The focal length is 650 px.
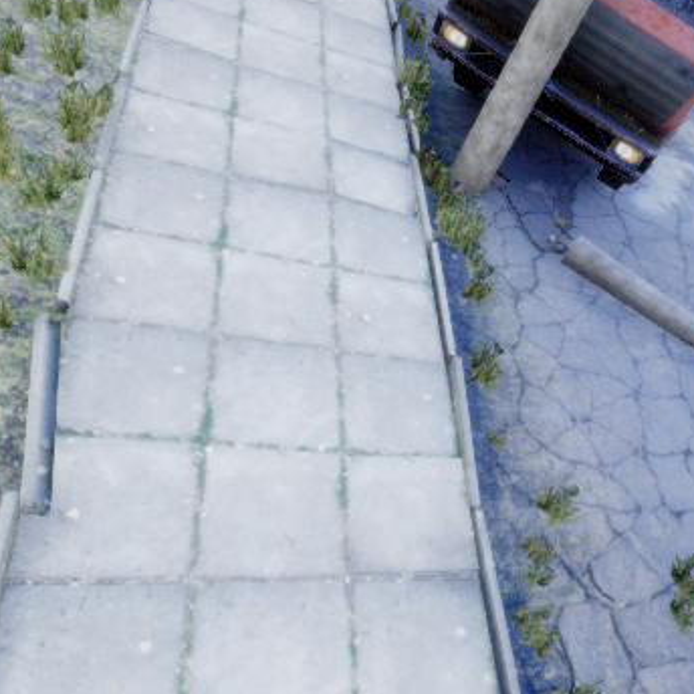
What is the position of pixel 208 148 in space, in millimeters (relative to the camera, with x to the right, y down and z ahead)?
(-1285, -1936, 6884)

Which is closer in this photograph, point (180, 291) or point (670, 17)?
point (180, 291)

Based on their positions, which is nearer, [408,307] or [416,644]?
[416,644]

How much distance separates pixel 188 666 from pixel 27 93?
17.5 feet

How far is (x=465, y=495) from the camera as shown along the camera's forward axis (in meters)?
4.96

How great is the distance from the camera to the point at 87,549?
420cm

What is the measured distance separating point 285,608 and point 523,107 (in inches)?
214

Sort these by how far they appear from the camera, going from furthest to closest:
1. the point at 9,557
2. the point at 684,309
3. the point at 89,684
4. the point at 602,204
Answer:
the point at 602,204 > the point at 684,309 > the point at 9,557 > the point at 89,684

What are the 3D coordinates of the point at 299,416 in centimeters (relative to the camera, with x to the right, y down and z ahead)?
(-33, 56, 516)

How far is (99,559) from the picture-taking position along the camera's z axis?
4.17 meters

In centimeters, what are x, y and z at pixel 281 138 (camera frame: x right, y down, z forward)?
(-62, -220, 727)

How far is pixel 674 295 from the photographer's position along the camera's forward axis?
7642mm

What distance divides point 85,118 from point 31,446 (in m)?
3.36

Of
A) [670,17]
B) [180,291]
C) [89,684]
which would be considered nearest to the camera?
[89,684]

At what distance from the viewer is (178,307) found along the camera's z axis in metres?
5.54

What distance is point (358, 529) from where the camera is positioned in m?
4.66

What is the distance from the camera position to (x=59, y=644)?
151 inches

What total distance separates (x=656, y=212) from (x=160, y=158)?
256 inches

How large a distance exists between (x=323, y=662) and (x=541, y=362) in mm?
3558

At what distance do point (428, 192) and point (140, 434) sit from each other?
4.32 m

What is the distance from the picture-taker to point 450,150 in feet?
26.8

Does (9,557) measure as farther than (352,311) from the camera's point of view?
No

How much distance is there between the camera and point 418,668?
413 centimetres
